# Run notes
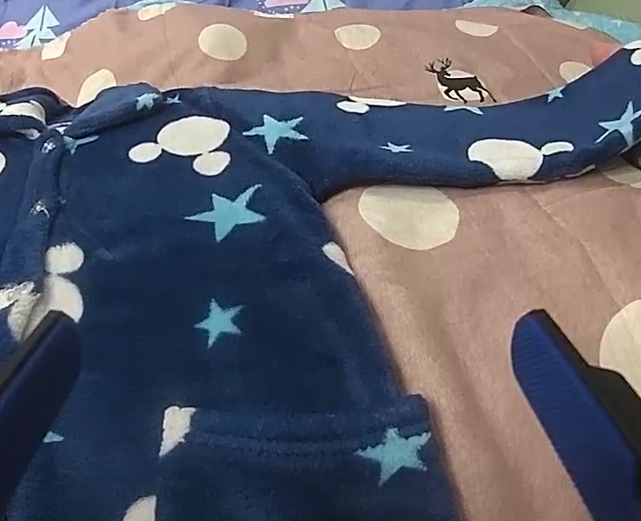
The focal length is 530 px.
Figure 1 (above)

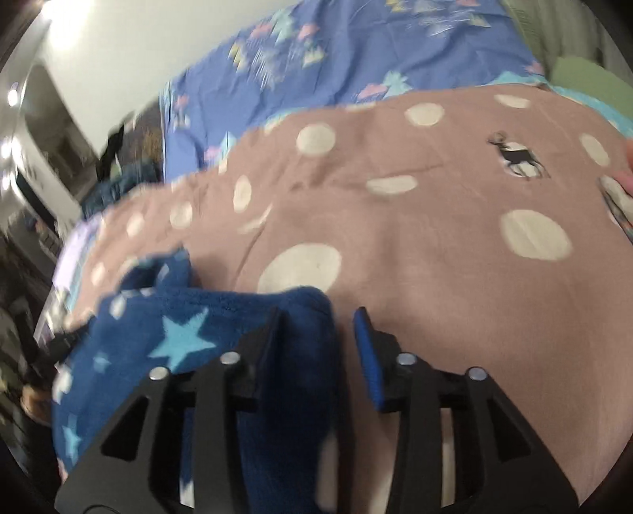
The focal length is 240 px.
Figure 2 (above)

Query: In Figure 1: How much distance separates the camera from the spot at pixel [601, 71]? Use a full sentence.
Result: The spot at pixel [601, 71] has a depth from the camera of 40.7cm.
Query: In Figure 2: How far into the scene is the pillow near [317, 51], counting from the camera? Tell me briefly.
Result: The pillow near [317, 51] sits 58.9cm from the camera.
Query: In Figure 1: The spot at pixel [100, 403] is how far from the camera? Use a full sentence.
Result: The range from the camera to the spot at pixel [100, 403] is 22.6cm.
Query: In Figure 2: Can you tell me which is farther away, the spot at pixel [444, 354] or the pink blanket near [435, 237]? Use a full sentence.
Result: Between the spot at pixel [444, 354] and the pink blanket near [435, 237], the greater distance from the camera belongs to the pink blanket near [435, 237].
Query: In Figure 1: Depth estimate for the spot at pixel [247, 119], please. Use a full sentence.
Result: The camera is separated from the spot at pixel [247, 119] by 41.7cm.
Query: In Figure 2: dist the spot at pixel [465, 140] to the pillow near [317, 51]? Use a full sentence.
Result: The direct distance between the spot at pixel [465, 140] and the pillow near [317, 51] works out to 60.7cm.
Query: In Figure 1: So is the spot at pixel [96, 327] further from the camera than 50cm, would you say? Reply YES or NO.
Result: NO
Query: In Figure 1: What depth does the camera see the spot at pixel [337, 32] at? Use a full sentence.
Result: The spot at pixel [337, 32] has a depth from the camera of 71.7cm.
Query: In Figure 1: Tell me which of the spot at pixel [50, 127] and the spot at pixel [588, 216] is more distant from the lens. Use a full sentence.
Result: Between the spot at pixel [50, 127] and the spot at pixel [588, 216], the more distant from the lens is the spot at pixel [50, 127].
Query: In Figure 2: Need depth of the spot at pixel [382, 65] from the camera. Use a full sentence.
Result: From the lens, the spot at pixel [382, 65] is about 56.3cm away.
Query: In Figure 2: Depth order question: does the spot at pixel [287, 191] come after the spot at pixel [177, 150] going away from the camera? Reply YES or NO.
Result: NO
